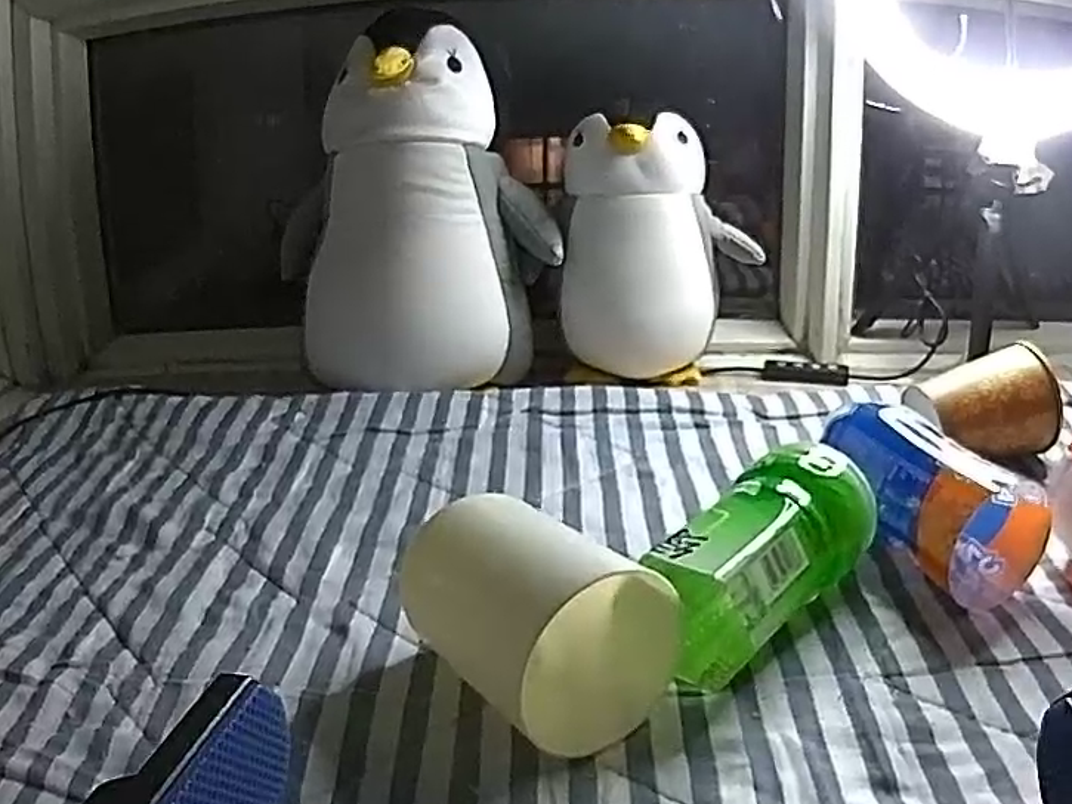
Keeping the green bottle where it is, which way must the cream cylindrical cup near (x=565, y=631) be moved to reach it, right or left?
Right.
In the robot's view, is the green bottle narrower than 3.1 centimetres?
No.
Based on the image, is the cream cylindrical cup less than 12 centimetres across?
Yes.
